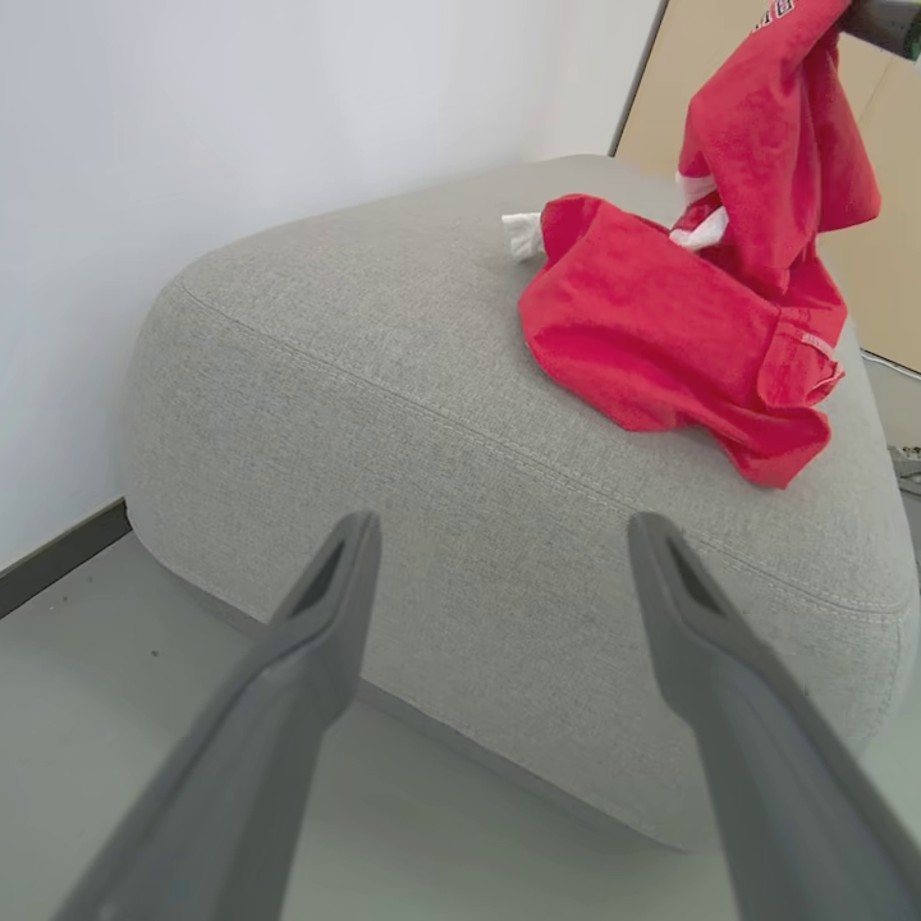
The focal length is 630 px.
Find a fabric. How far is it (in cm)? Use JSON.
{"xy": [339, 392], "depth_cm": 36.1}
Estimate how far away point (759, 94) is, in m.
0.318
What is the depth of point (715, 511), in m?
0.338
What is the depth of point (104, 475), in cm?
55.2
